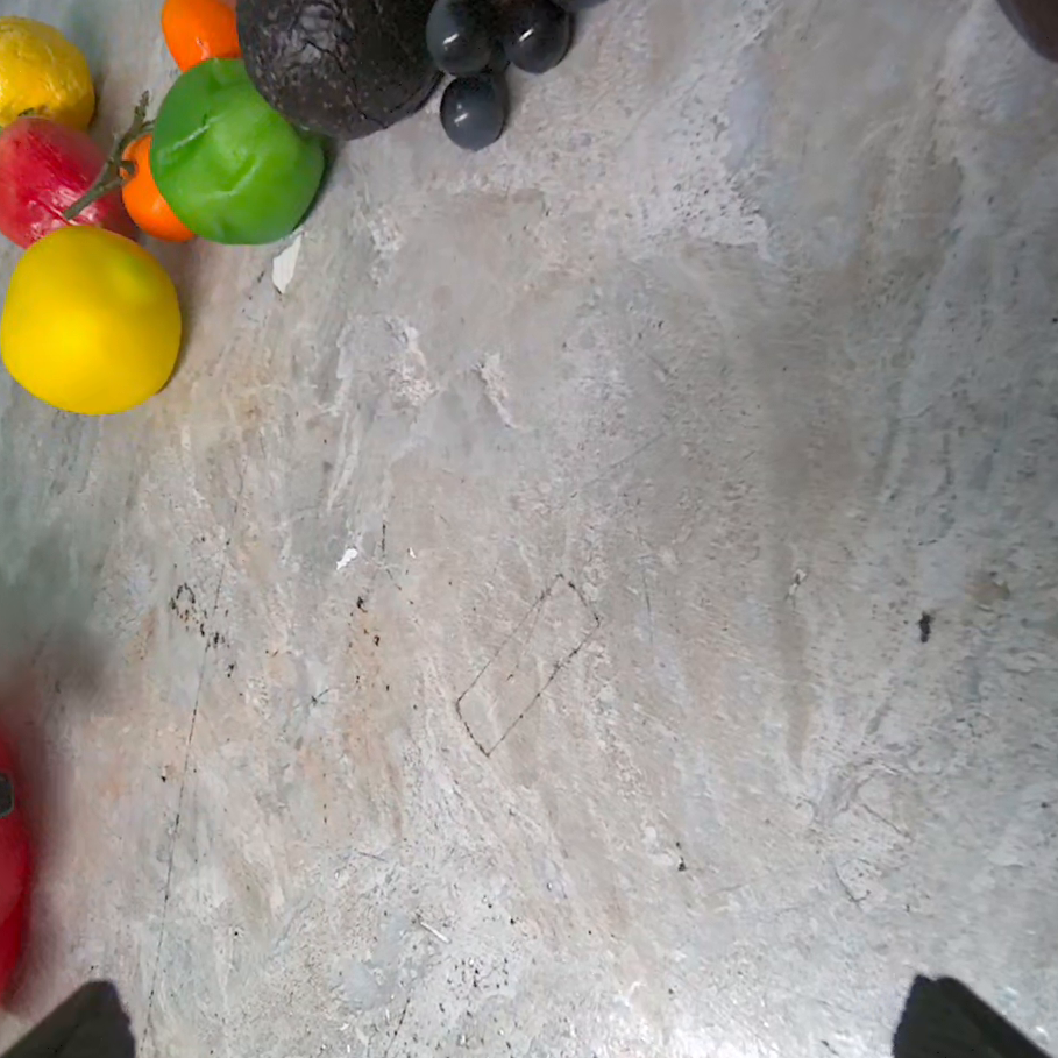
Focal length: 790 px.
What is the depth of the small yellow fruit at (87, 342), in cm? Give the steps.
Real size ≈ 7.1 cm
Opposite edges: (74, 412), (110, 232)
Apparent size = √((110 − 74)² + (412 − 232)²) = 184 px
Depth = focal length × real size ÷ apparent size = 790 × 7.1 ÷ 184 = 30.5 cm
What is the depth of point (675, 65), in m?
0.197
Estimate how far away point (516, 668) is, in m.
0.221
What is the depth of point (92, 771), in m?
0.386
